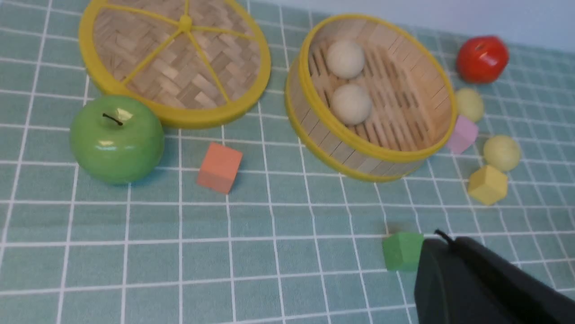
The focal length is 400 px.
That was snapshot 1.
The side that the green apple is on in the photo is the left.
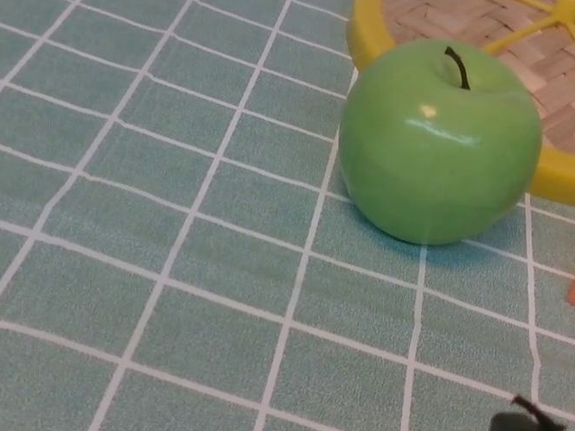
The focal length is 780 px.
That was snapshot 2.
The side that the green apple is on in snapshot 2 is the right.
